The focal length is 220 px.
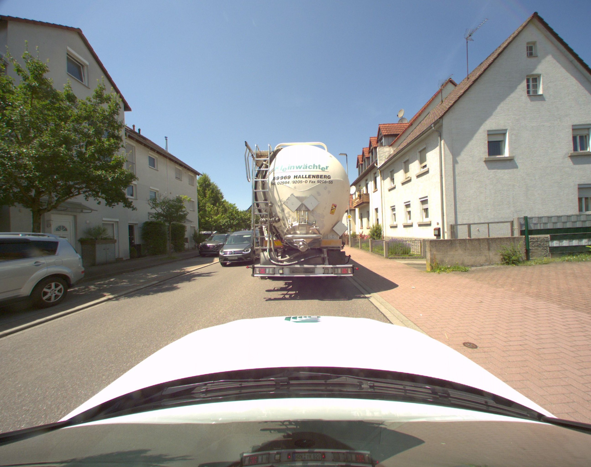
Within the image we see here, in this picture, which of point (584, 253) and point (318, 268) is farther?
point (584, 253)

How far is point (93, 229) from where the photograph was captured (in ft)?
38.3

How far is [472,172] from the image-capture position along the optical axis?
10.9 m

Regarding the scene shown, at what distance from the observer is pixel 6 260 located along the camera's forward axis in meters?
4.69

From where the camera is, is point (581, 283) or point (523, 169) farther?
point (523, 169)

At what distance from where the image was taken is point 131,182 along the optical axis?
7.80m

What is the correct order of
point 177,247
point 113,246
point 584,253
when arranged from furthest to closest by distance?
point 177,247 > point 113,246 > point 584,253

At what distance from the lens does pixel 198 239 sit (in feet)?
75.0

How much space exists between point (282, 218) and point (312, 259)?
4.27ft

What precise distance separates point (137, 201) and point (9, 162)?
1020 cm

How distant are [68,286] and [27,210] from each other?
6.80 m

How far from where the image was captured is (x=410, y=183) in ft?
47.9

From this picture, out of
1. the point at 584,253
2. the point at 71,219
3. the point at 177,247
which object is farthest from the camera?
the point at 177,247

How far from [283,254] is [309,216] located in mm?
1261

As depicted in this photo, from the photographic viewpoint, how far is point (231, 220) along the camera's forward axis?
2689 centimetres

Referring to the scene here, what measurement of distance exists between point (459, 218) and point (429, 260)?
526 cm

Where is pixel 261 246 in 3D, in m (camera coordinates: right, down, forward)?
(-0.96, 0.36, 5.48)

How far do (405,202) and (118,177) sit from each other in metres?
15.6

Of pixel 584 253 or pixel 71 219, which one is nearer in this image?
pixel 584 253

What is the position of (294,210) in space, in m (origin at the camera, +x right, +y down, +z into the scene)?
(-0.12, -0.50, 5.17)

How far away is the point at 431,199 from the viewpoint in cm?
1230

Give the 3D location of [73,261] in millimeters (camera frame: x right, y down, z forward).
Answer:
(-5803, 737, 5662)

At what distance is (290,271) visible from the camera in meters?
5.14
